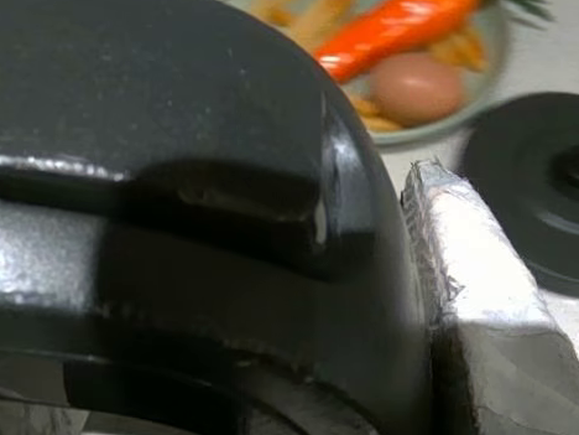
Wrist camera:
Q1. Which is closer to where the photo was taken from, the spot at pixel 45,91 or the spot at pixel 360,31? Format: JSON
A1. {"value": "spot at pixel 45,91"}

Q2. How much distance separates the camera from the spot at pixel 275,311? Report lengths in inches. Format: JSON
A2. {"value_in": 2.7}

Q3. Estimate the camera's range to the spot at pixel 577,60. Report lengths in inches. Format: JSON
A3. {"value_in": 22.2}

Q4. For the spot at pixel 501,14 and the spot at pixel 325,369, how much farther from the camera is the first? Report lengths in inches. Format: JSON
A4. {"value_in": 18.8}

Q5. Give me the depth of the spot at pixel 442,299. Report lengths in inches. Format: JSON
A5. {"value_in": 3.9}

Q6. For the log: distance between the spot at pixel 325,369 and the spot at pixel 45,91? Report lengths in inches. Format: JSON
A6. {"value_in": 1.3}

Q7. Using depth, how far is the spot at pixel 442,299 from the spot at pixel 360,31? Report lengths in inches. Format: JSON
A7. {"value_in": 17.6}

